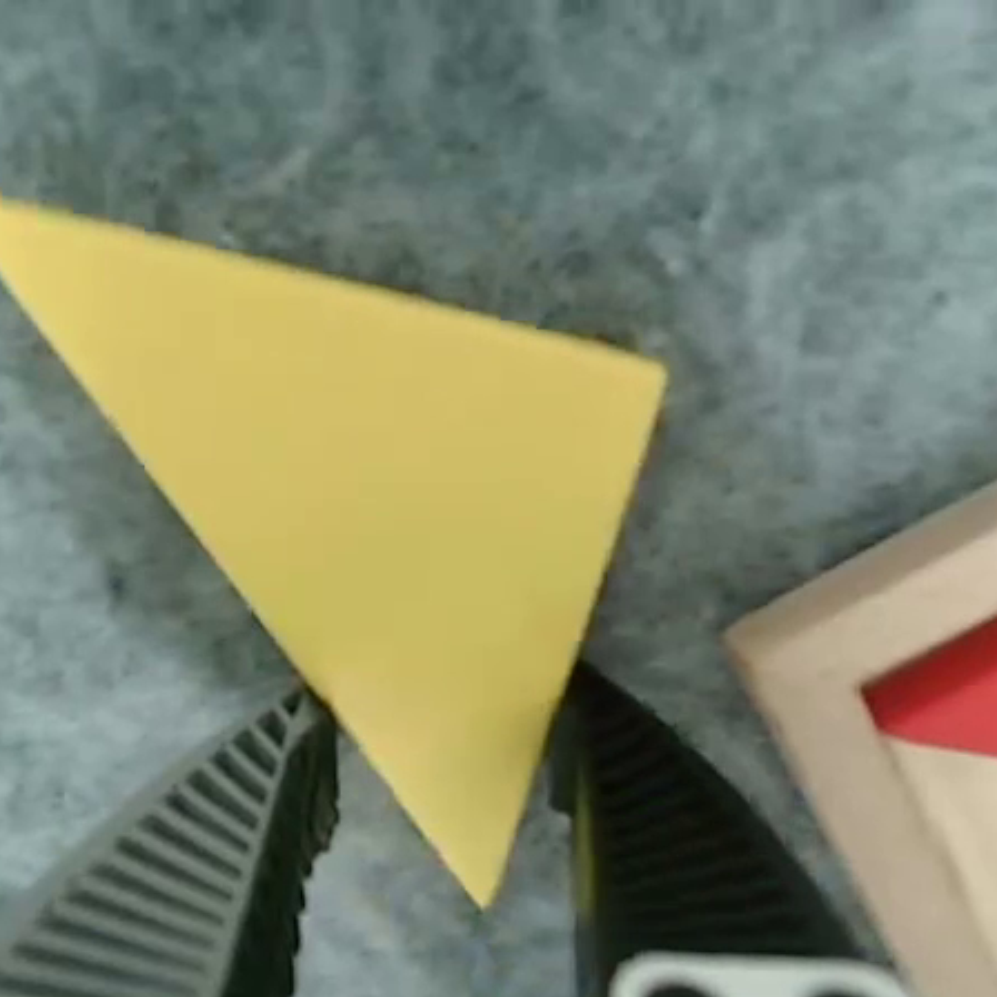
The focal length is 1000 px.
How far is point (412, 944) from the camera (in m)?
0.148
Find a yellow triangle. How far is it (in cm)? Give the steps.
Position in the image: (403, 468)
Edge pixels: (211, 556), (514, 325)
Size in pixels = sqrt((514 - 211)^2 + (556 - 325)^2) = 381 px
True size ≈ 4.3 cm
Distance = focal length * true size / size in pixels = 1000 * 4.3 / 381 = 11.3 cm
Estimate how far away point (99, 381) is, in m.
0.107
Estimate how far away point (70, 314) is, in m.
0.105
